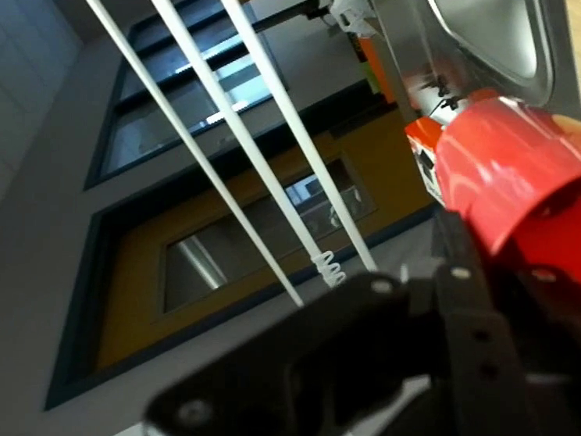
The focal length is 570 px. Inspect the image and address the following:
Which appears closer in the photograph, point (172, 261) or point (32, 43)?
point (172, 261)

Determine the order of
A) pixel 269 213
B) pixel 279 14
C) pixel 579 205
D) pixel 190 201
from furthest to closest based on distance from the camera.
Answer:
1. pixel 279 14
2. pixel 190 201
3. pixel 269 213
4. pixel 579 205

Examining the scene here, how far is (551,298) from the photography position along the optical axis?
0.372 feet

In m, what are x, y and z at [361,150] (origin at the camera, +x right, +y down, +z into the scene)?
(0.413, -0.394, 3.293)

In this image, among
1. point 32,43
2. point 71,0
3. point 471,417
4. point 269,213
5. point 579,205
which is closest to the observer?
point 471,417

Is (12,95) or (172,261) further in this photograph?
(12,95)

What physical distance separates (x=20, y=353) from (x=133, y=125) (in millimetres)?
2277

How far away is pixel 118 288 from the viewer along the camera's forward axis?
314.8 cm

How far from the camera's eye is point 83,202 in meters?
3.772

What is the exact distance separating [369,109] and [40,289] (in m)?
2.134

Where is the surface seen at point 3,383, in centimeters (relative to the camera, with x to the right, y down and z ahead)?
(-122.3, 70.8, 265.7)

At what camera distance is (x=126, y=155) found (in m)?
4.242

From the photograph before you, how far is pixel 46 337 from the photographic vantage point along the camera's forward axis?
9.265 feet

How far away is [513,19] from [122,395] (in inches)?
86.06

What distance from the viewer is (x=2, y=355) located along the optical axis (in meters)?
2.817

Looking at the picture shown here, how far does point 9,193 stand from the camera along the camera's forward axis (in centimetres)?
415.5

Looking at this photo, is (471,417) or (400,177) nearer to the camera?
(471,417)

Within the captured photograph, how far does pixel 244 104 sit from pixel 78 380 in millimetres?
2390

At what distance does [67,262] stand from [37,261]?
22.4 cm

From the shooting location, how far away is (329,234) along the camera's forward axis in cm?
296.1

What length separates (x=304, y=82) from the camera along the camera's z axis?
155.40 inches

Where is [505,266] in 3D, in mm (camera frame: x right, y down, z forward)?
(52, 12, 133)
